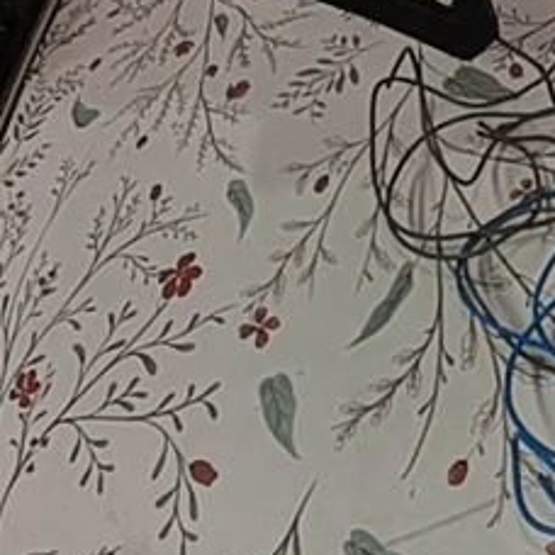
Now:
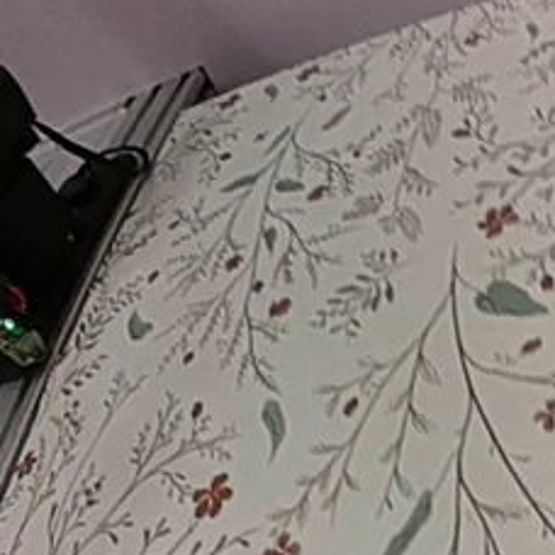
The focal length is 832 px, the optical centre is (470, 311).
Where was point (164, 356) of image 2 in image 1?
[114, 141]
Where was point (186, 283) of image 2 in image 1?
[132, 69]
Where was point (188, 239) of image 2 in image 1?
[131, 26]
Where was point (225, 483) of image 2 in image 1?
[192, 262]
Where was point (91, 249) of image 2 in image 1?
[24, 40]
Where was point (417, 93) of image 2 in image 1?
out of view
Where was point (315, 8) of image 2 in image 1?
out of view
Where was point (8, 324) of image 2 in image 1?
out of view
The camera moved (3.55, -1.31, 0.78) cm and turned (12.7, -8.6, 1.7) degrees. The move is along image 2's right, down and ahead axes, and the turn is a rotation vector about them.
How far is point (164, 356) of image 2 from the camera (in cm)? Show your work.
Match in image 1: (114, 141)
Lens distortion: too large to triangulate
Depth ≈ 37.3 cm
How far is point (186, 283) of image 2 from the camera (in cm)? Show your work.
Match in image 1: (132, 69)
Lens distortion: too large to triangulate
Depth ≈ 41.1 cm
